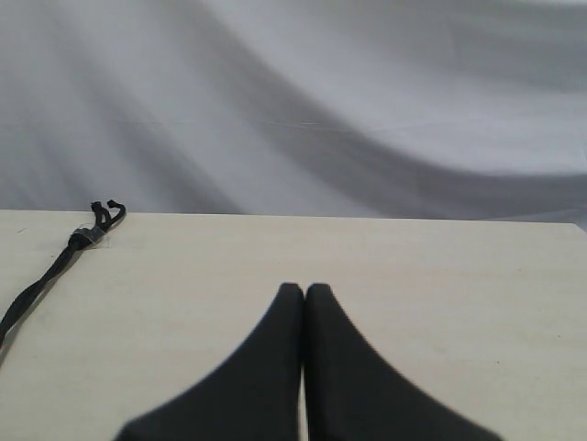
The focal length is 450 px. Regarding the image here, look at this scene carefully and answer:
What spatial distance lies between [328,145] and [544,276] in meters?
0.442

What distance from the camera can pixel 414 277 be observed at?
21.99 inches

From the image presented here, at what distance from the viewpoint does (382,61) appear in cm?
78.4

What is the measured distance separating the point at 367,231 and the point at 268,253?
16.3cm

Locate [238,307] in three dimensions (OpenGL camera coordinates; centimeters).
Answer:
(-5.9, -11.4, -49.7)

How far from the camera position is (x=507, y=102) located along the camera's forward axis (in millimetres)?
811

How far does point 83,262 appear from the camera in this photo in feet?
1.914

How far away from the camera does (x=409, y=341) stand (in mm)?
450

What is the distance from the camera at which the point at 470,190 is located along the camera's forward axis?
89.8 cm

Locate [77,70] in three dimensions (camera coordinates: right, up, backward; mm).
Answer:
(-384, 237, -814)

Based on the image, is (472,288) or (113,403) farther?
(472,288)

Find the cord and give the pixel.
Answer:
(56, 265)

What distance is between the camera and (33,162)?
35.94 inches

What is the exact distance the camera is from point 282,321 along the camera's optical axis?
9.3 cm

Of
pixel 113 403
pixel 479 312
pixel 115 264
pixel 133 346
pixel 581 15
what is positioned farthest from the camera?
pixel 581 15

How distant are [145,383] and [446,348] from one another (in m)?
0.280

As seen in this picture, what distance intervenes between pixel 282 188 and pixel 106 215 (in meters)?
0.355
